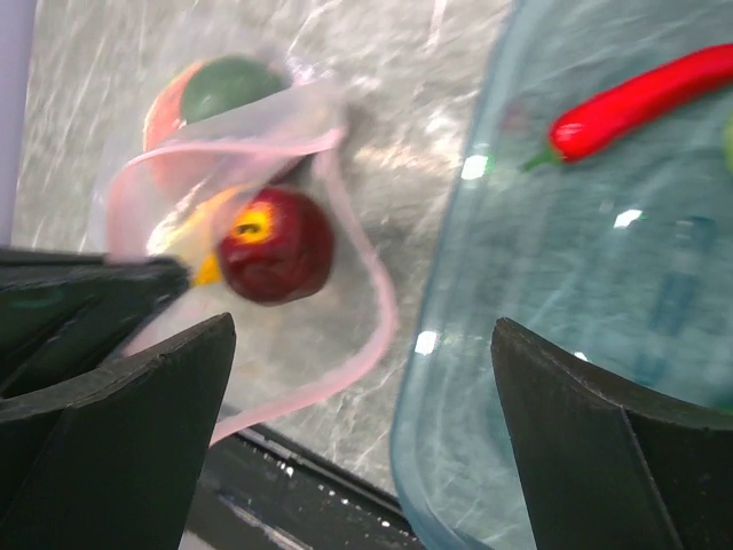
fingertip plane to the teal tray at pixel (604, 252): 11.3cm
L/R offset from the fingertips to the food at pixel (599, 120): Right: 13.2cm
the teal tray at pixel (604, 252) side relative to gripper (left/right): Right
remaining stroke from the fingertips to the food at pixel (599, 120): 14.9cm
